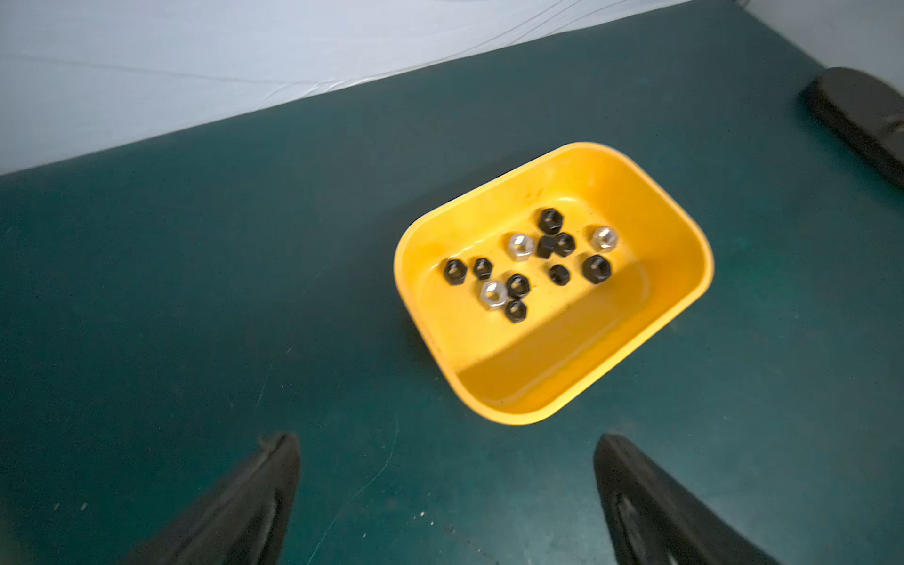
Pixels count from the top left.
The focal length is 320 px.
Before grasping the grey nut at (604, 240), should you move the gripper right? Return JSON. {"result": true}
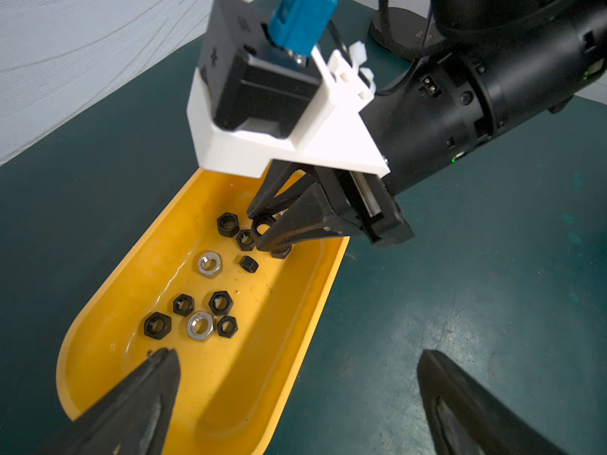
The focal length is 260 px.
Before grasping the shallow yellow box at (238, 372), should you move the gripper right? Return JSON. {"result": false}
